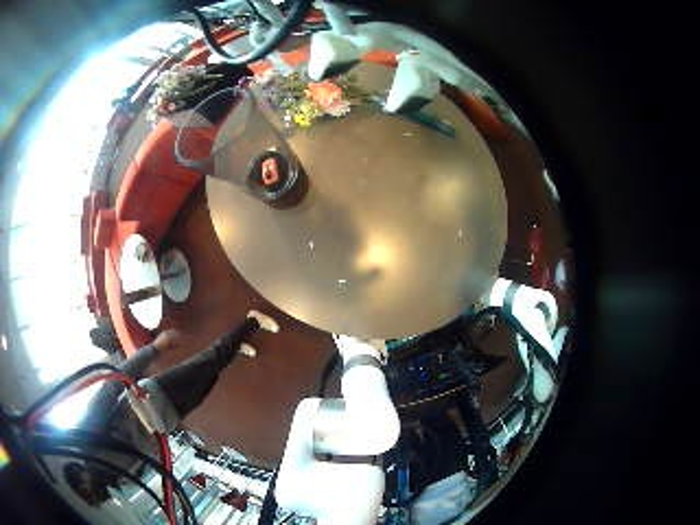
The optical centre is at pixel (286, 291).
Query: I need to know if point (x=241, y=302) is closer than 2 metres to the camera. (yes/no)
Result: yes
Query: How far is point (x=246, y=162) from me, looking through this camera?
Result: 0.165 metres
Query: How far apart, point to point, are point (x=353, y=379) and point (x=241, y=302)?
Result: 1.241 metres
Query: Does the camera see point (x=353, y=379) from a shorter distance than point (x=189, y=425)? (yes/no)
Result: yes
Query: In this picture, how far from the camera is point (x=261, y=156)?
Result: 0.167 metres
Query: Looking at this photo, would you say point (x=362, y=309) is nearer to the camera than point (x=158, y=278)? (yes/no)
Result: yes
